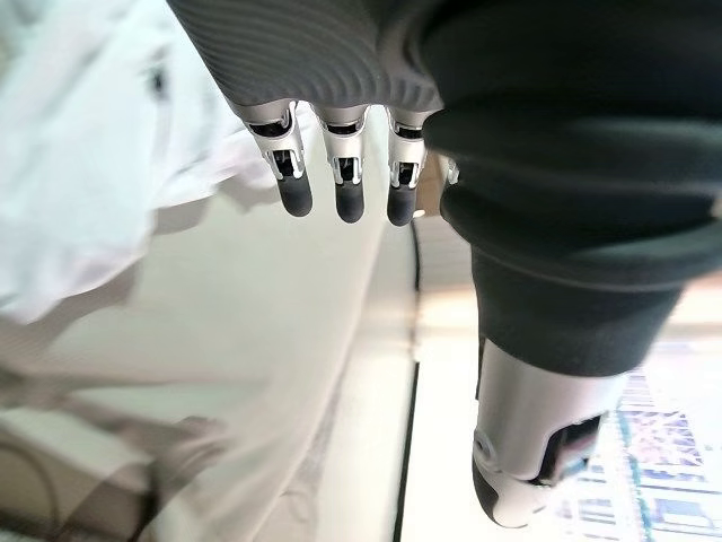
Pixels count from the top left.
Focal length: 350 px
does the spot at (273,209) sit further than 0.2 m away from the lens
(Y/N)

Y

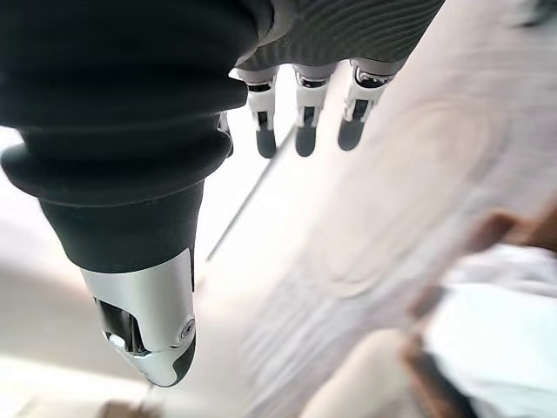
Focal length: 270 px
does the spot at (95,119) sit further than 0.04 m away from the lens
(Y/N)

Y

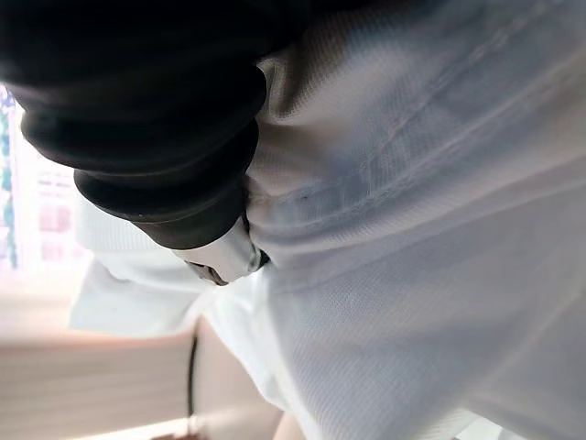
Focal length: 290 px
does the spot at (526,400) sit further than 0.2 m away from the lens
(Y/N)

N

